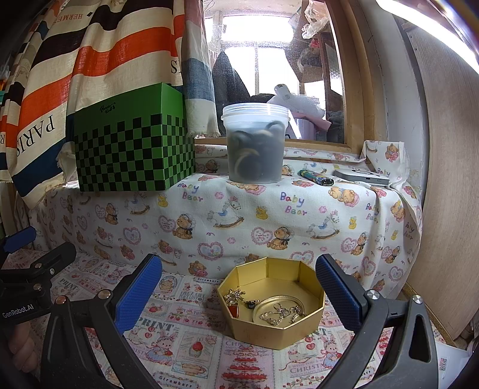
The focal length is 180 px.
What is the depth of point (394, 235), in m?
0.219
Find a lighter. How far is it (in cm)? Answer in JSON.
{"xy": [316, 177], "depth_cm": 24.3}
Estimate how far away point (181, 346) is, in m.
0.137
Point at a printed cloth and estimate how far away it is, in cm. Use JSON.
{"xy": [186, 335], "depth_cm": 15.3}
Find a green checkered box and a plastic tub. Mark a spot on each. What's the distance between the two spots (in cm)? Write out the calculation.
Green checkered box: pixel (132, 150), depth ≈ 18.8 cm
Plastic tub: pixel (254, 144), depth ≈ 21.8 cm
Gap in the image plane ≈ 14.9 cm
Depth gap = 21.8 − 18.8 = 3.0 cm
Distance = √(gap in the image plane² + depth gap²) = √(14.9² + 3.0²) = 15.2 cm
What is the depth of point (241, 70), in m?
0.432
